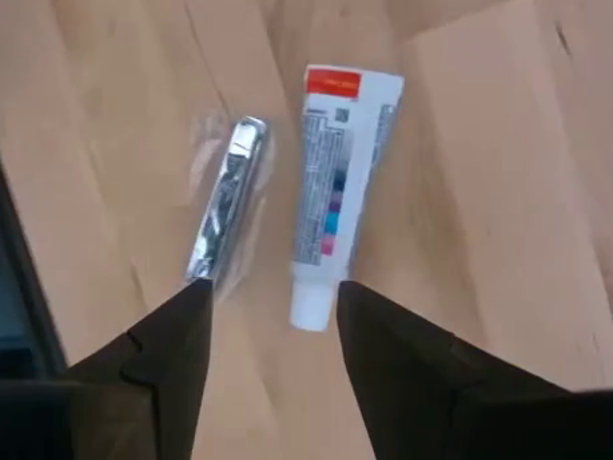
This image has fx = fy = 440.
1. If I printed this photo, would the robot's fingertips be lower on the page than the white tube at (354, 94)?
Yes.
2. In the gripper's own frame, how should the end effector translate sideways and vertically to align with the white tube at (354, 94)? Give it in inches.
You'd move 1.2 in to the right and 1.7 in up.
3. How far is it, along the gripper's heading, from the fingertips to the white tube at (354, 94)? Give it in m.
Roughly 0.075 m.
